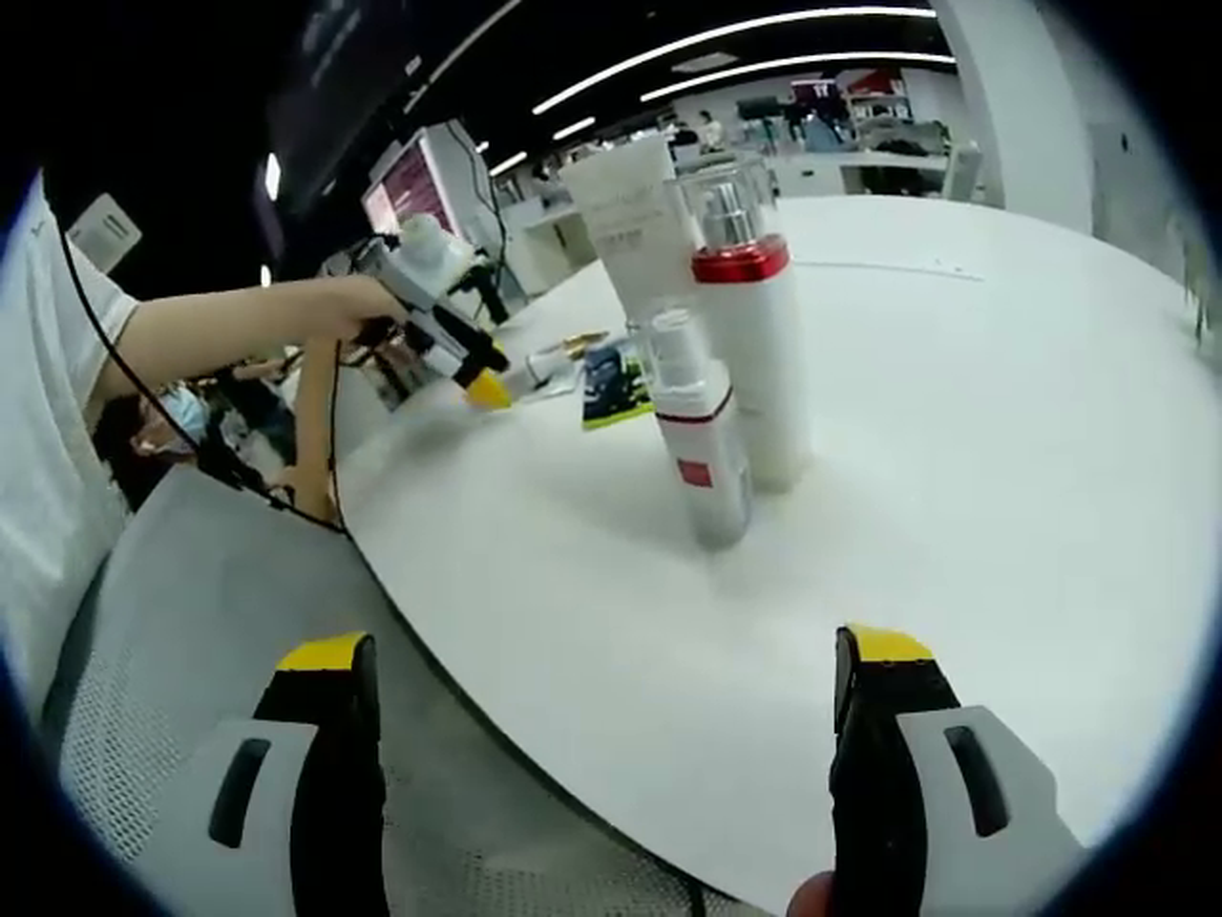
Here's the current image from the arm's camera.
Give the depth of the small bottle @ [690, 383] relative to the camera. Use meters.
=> 0.149 meters.
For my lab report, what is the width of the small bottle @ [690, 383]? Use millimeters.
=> 31 millimeters.
